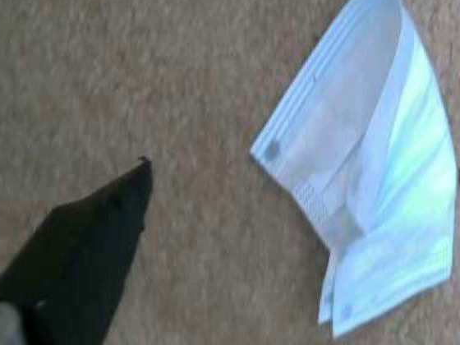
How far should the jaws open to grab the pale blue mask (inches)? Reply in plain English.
The breadth of the pale blue mask is about 3.6 in.
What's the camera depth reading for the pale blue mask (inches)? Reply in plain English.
The pale blue mask is at a depth of 7.6 in.
